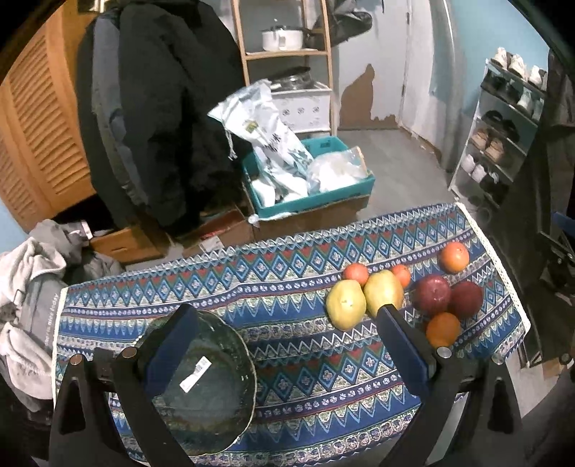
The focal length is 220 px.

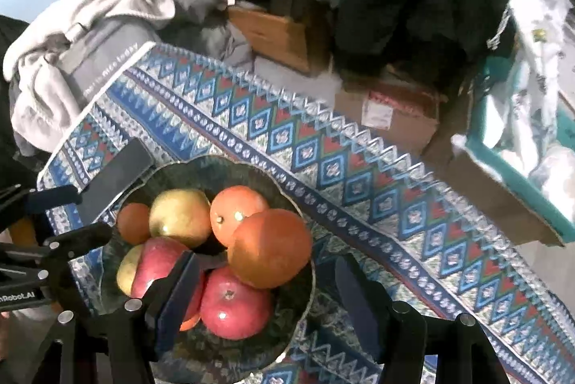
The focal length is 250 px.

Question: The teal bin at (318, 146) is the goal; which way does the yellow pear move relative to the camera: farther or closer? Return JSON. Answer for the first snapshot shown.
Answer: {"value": "farther"}

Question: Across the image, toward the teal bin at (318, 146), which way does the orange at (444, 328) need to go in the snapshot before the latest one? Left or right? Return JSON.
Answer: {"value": "left"}

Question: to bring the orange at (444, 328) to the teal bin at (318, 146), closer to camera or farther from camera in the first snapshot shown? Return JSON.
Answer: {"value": "farther"}

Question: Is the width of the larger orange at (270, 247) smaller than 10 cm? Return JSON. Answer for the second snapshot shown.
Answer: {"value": true}

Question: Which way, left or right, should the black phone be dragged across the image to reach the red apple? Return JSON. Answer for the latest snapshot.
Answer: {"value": "right"}

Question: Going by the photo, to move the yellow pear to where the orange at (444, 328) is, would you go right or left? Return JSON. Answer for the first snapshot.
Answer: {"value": "right"}

